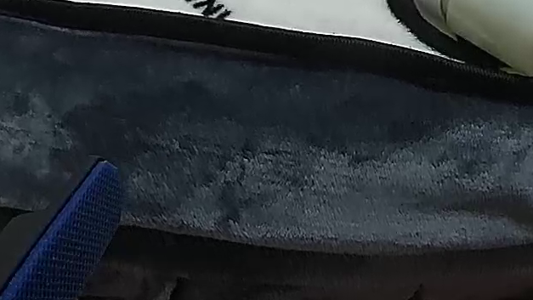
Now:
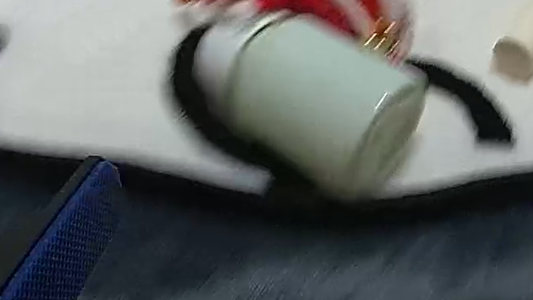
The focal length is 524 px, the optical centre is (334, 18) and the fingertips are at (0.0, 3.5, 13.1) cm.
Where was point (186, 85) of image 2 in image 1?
out of view
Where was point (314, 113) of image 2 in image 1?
[507, 13]
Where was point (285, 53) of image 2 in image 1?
out of view
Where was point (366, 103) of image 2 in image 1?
out of view
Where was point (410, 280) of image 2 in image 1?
out of view
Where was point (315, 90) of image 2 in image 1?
out of view
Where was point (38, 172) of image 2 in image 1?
[296, 50]
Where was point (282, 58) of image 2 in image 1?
out of view
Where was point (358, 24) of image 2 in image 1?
out of view
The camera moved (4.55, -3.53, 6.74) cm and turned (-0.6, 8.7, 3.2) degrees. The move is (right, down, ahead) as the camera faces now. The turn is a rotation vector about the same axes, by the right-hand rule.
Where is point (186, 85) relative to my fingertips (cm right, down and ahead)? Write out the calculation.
In image 1: out of view, so can't triangulate
Depth ≈ 17.8 cm
Right of the camera ≈ -5.2 cm
Down from the camera ≈ 2.4 cm
Offset = (right, down, depth) - fingertips = (-5.2, 2.4, 17.8) - (0.0, 3.5, 13.1) = (-5.2, -1.1, 4.7) cm
Between the fingers? no
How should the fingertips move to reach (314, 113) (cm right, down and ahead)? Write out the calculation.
In image 1: (507, 13)
Lens distortion: small
With the camera's turn undone = (507, 13) rotated by (0.6, -8.7, -3.2) degrees = (422, 1)
Parallax in y = 1 - 113 = -112 px
Pixels from centre = 1 - 18 = -17 px
Depth = (focal length * move down - pixels from centre * move ahead) / parallax = (524 * (-3.53) - (-17) * 6.74) / (-112) = (-1849.72 - (-114.58)) / (-112) = -1735.14 / (-112) = 15.5 cm
Right of the camera = (x - centre x) * depth / focal length = (314 - 334) * 15.5 / 524 = -0.6 cm
Down from the camera = (y - centre y) * depth / focal length = (113 - 18) * 15.5 / 524 = 2.8 cm
Offset = (right, down, depth) - fingertips = (-0.6, 2.8, 15.5) - (0.0, 3.5, 13.1) = (-0.6, -0.7, 2.4) cm
Between the fingers? no
